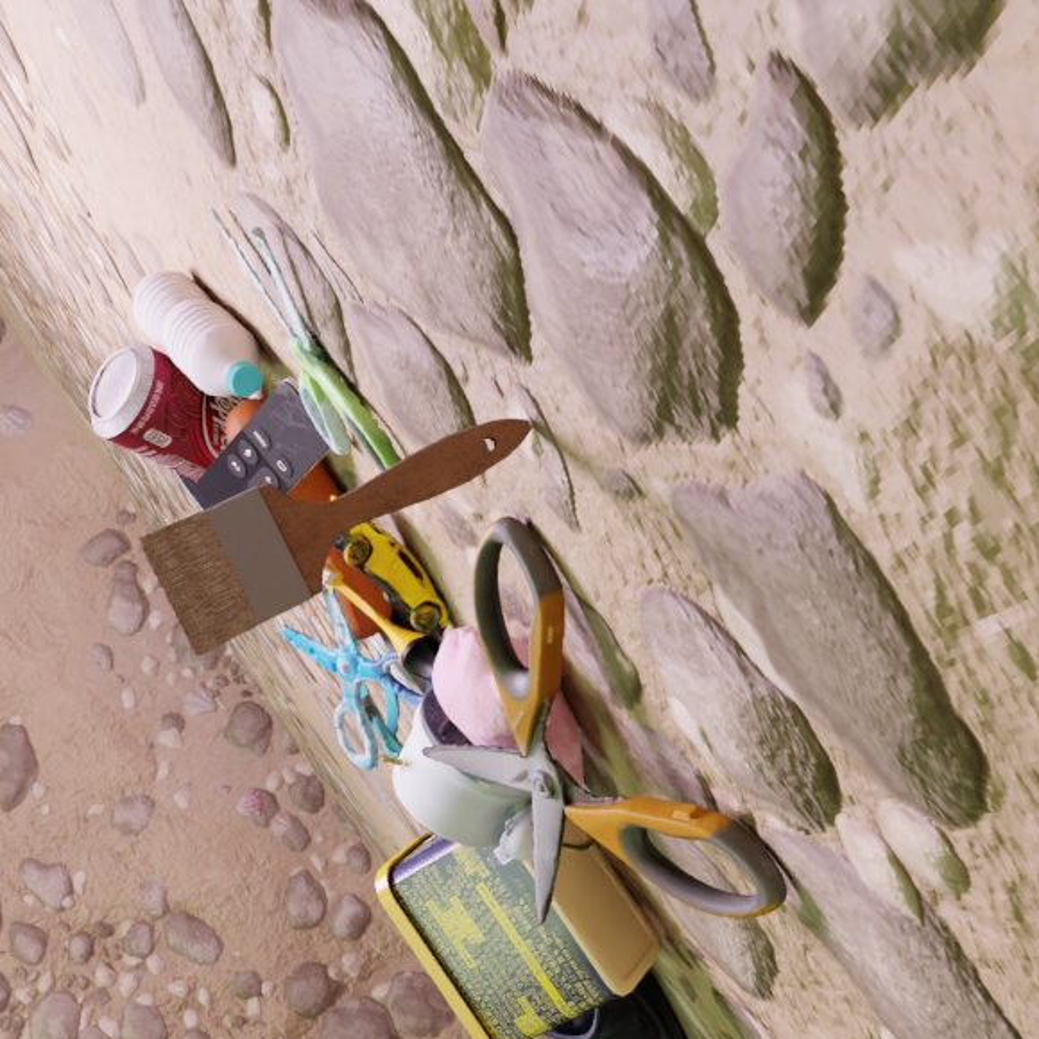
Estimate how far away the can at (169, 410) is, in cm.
103.8
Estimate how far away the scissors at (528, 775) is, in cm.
71.4
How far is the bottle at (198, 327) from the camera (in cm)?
97.7
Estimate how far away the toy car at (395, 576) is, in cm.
92.3
